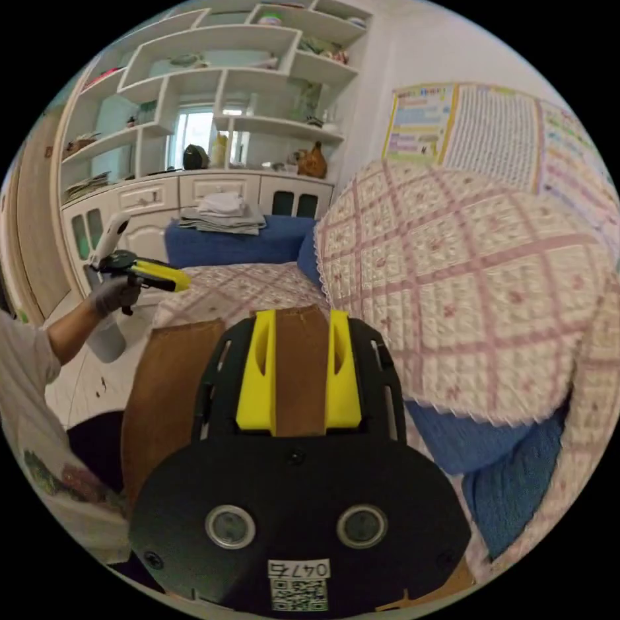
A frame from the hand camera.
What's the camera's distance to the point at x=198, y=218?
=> 63.5 centimetres.
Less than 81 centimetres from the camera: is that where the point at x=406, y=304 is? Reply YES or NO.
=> YES.
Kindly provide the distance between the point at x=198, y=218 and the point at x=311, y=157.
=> 90.0 centimetres.
